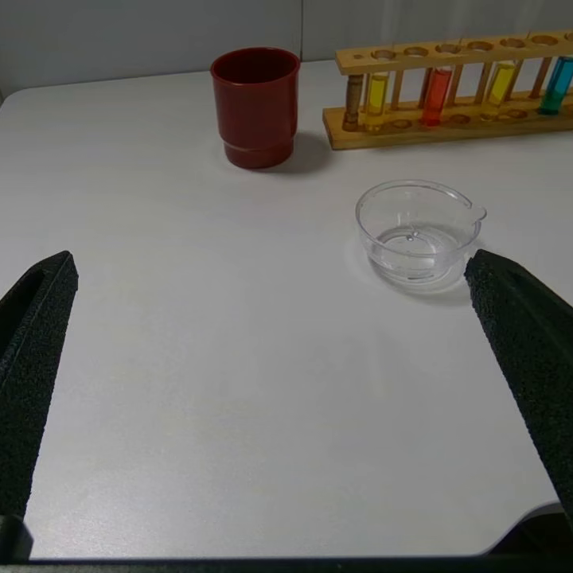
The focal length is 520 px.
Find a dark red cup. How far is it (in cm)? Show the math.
Position in the image: (266, 132)
Opposite edges: (255, 48), (255, 168)
Apparent size = 168 - 48 = 120 px
True size ≈ 11.4 cm
Depth = focal length · true size / apparent size = 520 · 11.4 / 120 = 49.4 cm
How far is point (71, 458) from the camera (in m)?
0.30
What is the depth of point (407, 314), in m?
0.36
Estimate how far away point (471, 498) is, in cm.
27.0
